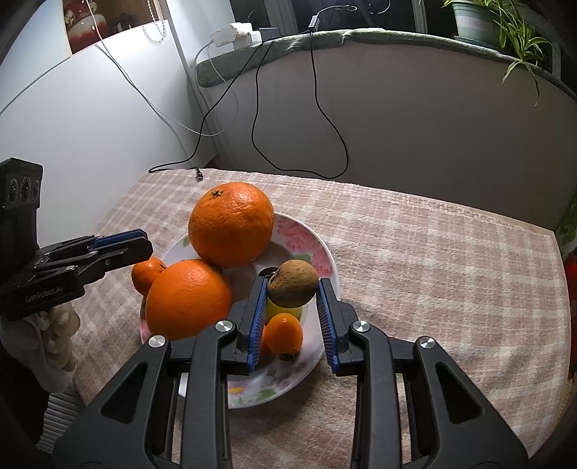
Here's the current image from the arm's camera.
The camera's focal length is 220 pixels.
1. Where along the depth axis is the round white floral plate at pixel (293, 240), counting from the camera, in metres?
Around 0.194 metres.
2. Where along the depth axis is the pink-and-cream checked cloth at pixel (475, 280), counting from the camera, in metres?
Around 0.148 metres.
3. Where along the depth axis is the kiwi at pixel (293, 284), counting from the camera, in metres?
Around 0.109 metres.
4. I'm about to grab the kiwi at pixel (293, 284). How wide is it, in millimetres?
Maybe 23 millimetres.
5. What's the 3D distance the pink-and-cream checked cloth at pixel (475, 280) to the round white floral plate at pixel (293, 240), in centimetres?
Roughly 17.9 centimetres.
